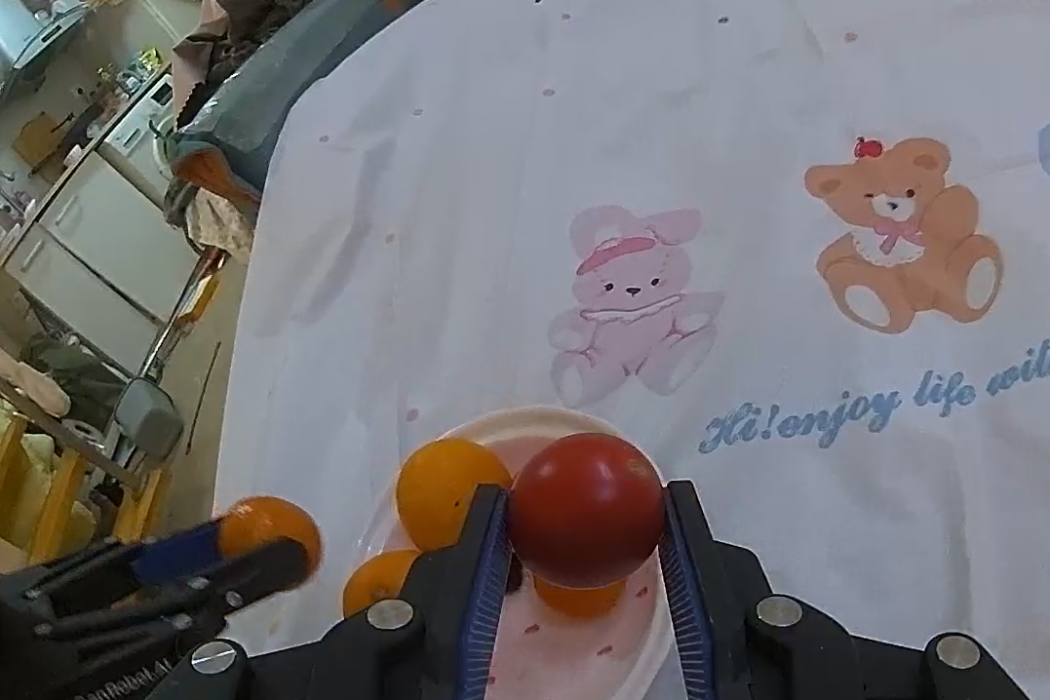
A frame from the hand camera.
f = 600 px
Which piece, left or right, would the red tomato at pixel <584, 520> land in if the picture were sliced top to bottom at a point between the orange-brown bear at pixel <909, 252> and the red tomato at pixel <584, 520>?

left

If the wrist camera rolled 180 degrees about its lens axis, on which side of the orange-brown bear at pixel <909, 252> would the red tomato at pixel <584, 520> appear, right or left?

right

